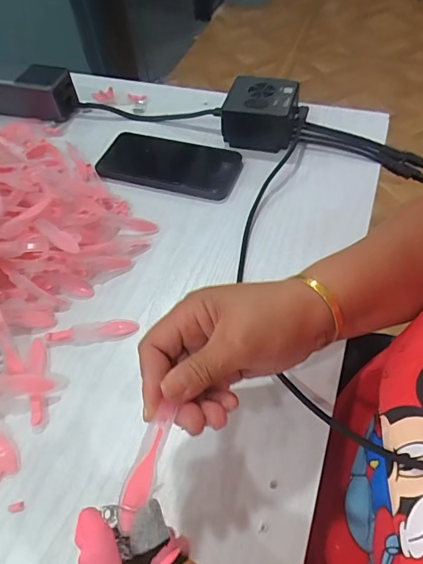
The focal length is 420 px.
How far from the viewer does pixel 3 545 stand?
27.2 centimetres

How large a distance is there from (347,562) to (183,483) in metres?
0.126

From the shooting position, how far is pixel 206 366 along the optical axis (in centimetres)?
23.2

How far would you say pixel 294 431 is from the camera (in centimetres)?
30.0

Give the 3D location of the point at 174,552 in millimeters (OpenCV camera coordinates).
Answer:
(-17, 125, 193)

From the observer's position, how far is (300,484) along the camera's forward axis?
27.9 centimetres

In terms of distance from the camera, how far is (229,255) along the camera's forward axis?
40.0 cm

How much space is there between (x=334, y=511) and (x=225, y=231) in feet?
0.849

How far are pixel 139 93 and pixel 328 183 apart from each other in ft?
0.963

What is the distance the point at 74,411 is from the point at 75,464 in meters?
0.039

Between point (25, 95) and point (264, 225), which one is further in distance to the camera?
point (25, 95)

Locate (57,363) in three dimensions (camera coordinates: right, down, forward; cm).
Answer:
(-12.9, 6.8, 34.9)

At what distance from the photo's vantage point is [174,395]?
231 millimetres

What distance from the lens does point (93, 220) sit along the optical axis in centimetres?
40.2

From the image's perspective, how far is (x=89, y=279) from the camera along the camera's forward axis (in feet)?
1.298

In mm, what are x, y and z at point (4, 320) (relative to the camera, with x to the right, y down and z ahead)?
(-177, 33, 357)

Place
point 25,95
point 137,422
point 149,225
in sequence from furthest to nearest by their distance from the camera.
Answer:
point 25,95
point 149,225
point 137,422

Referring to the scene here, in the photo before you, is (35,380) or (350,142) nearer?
(35,380)

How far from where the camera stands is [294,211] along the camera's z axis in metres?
0.428

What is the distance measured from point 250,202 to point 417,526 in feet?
1.045

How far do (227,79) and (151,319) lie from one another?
235.6 centimetres

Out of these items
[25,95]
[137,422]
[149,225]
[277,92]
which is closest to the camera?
[137,422]
